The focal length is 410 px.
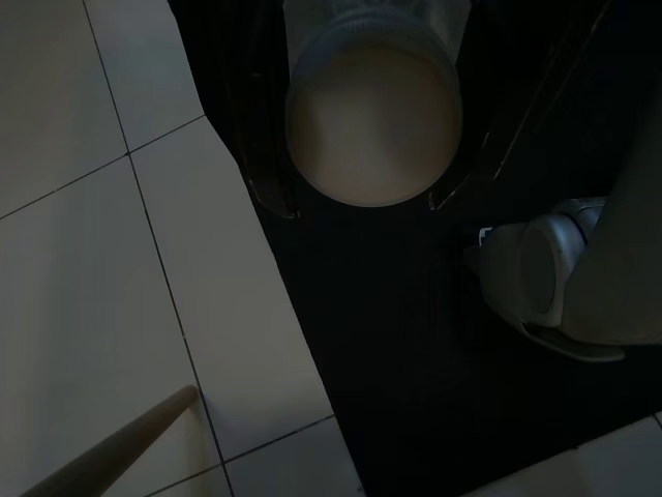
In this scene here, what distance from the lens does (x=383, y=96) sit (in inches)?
2.87

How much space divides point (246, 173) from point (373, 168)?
0.03 metres

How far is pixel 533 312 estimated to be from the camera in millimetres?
265

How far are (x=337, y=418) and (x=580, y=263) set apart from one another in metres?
0.35

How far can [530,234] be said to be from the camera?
26.0 centimetres

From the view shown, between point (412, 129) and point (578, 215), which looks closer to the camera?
point (412, 129)

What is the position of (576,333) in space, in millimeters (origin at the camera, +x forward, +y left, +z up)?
(235, -142, -45)

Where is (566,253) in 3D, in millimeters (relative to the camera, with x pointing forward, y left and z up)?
(228, -132, 1)

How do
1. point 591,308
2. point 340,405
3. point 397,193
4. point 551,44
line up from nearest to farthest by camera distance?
1. point 551,44
2. point 397,193
3. point 591,308
4. point 340,405

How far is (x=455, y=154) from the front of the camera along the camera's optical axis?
3.18 inches

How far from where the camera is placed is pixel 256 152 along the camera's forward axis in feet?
0.25

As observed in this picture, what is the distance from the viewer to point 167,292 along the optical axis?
0.56 metres

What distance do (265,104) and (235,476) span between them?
1.665ft

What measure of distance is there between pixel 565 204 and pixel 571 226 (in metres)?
0.02

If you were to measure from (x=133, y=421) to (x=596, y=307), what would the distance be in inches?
14.65

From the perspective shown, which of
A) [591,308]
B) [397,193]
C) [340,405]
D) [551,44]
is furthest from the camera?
[340,405]

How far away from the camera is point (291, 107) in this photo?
76 mm

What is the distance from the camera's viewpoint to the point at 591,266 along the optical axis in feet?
0.67

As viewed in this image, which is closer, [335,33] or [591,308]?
[335,33]

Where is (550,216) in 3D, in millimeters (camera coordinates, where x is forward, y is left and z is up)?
(244, -132, 23)

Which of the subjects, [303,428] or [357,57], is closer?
[357,57]

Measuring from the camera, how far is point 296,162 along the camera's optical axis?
8.3 centimetres
